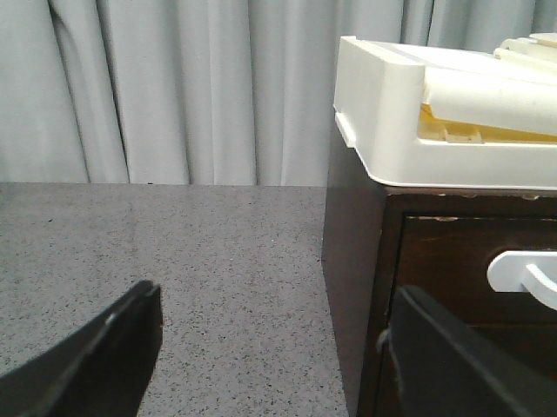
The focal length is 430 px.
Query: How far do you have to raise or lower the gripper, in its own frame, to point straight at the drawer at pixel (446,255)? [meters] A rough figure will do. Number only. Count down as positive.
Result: 0.06
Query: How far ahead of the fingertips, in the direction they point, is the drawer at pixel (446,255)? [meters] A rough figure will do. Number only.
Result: 0.14
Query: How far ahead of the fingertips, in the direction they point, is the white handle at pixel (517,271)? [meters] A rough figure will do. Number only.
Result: 0.13
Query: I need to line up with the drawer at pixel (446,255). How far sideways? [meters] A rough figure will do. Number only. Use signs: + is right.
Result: 0.11
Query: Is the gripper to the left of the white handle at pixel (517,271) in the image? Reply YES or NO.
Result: YES
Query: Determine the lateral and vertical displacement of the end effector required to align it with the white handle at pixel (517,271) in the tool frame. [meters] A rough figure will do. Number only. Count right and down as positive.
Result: [0.15, 0.07]
